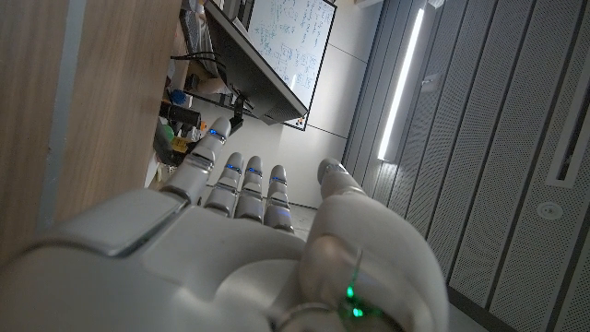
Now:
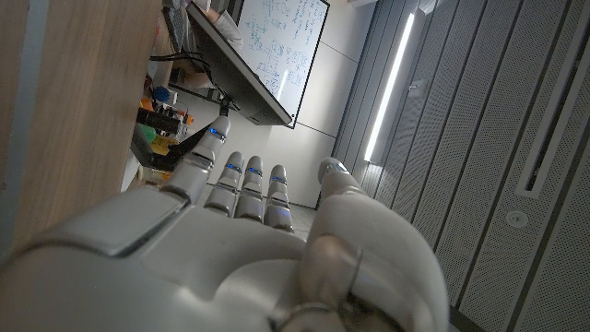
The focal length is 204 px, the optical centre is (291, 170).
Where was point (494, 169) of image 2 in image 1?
[520, 159]
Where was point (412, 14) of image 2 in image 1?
[421, 9]
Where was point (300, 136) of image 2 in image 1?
[311, 138]
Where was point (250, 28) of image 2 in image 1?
[259, 34]
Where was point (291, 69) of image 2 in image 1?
[300, 72]
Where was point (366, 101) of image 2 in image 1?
[377, 100]
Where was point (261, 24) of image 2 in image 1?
[270, 29]
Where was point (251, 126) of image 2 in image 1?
[262, 128]
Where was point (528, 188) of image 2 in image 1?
[560, 177]
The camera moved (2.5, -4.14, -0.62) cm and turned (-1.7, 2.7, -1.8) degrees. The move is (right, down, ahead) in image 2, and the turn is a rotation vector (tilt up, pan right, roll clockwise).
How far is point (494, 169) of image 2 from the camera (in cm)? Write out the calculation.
Same point in image 1: (520, 159)
Lens distortion: small
Corrected for the turn = (520, 159) rotated by (1.7, -2.7, 1.8) degrees = (500, 160)
Parallax in y = 160 - 169 = -9 px, too small to triangulate
Depth ≈ 108.9 cm
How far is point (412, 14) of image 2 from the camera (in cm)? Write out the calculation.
Same point in image 1: (421, 9)
Lens distortion: small, but non-square pixels can throw off triangulation
Depth ≈ 167.2 cm
